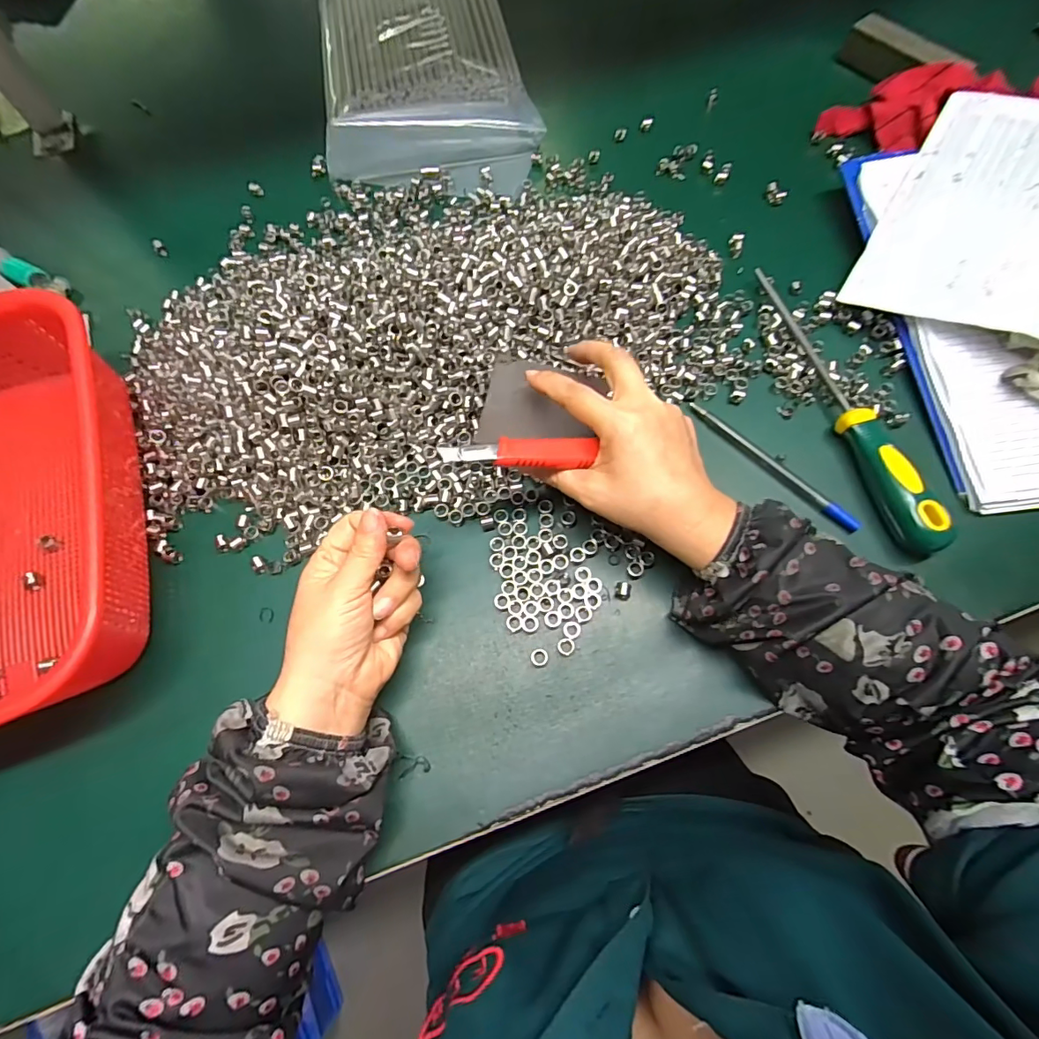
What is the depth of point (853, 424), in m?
0.344
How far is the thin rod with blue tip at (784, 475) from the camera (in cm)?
35.4
